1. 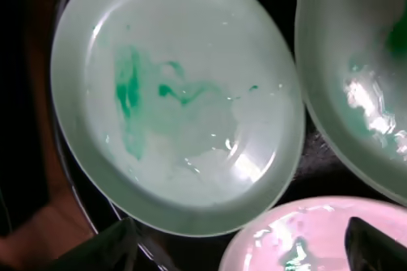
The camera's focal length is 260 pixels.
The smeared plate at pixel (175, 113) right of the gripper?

no

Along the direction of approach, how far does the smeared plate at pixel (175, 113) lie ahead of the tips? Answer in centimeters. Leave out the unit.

10.9

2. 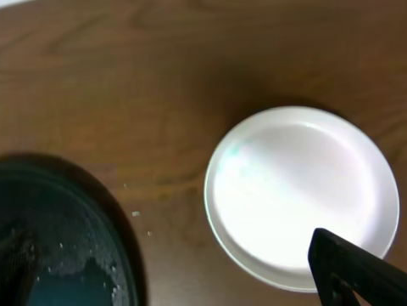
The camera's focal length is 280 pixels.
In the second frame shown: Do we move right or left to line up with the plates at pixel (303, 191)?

right

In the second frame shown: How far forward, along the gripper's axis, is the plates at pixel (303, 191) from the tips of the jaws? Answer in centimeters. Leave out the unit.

19.0

